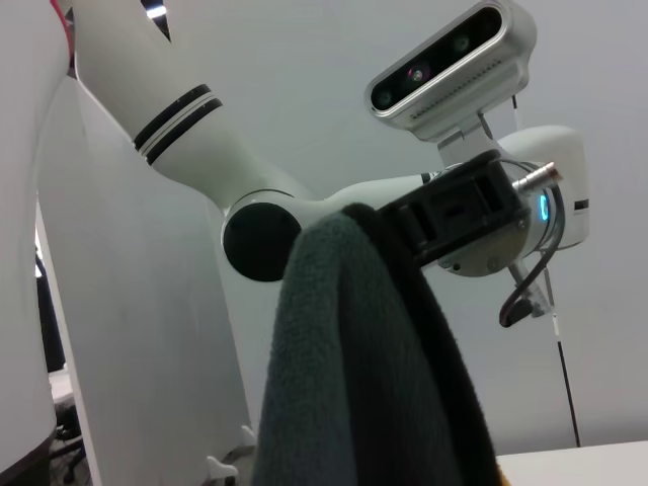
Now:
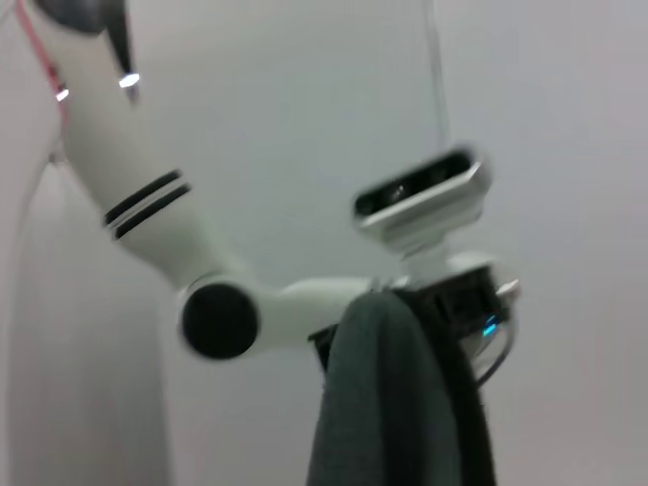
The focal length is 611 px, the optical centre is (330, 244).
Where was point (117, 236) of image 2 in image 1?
[149, 162]
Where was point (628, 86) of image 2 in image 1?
out of view
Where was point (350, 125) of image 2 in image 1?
[396, 21]
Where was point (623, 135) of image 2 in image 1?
out of view
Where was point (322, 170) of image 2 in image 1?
[368, 76]
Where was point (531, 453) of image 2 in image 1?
[604, 361]
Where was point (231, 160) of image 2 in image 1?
[271, 73]
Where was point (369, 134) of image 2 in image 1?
[416, 30]
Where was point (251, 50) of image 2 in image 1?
out of view
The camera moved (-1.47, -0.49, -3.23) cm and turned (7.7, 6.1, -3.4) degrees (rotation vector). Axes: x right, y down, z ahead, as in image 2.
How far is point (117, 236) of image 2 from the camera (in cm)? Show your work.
Match in image 1: (149, 162)
Lens distortion: small
Without the rotation = (149, 162) rotated by (-7.7, -6.1, 3.4) degrees = (81, 230)
Disparity in x = 81 - 117 = -36 px
Pixels from centre = 81 - 330 = -249 px
Depth = (focal length · move right - pixels from centre · move ahead) / disparity = (611 · (-1.47) - (-249) · (-3.23)) / (-36) = (-898.17 - 804.27) / (-36) = -1702.44 / (-36) = 47.3 cm
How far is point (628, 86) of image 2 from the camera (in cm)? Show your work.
Match in image 1: out of view, so can't triangulate
Estimated depth ≈ 72.2 cm
